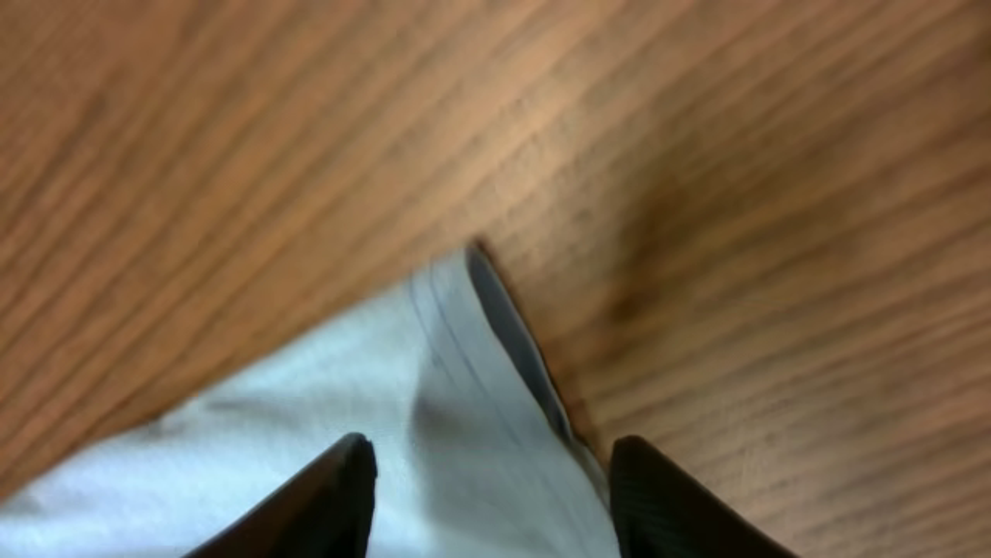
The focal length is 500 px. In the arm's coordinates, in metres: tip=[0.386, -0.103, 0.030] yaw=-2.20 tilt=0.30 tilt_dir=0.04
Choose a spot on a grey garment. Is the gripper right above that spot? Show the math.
Grey garment: at (400, 374)
Where the gripper would land: (517, 384)
Offset right in the picture ~ -0.032 m
Offset up in the picture ~ 0.000 m
Picture right, in the arm's axes = (cos(yaw), sin(yaw)) = (cos(-2.20), sin(-2.20)) = (-0.589, -0.808)
Picture up, in the arm's axes = (-sin(yaw), cos(yaw)) = (0.808, -0.589)
Move = offset right * picture right + offset up * picture up = -0.032 * (-0.589, -0.808) + 0.000 * (0.808, -0.589) = (0.019, 0.026) m
Goal = tip + move = (0.386, -0.103) + (0.019, 0.026) = (0.405, -0.077) m
Distance to move = sqrt(0.019**2 + 0.026**2) = 0.032 m
Lined up (within 0.02 m)? 0.032 >= 0.02, so no
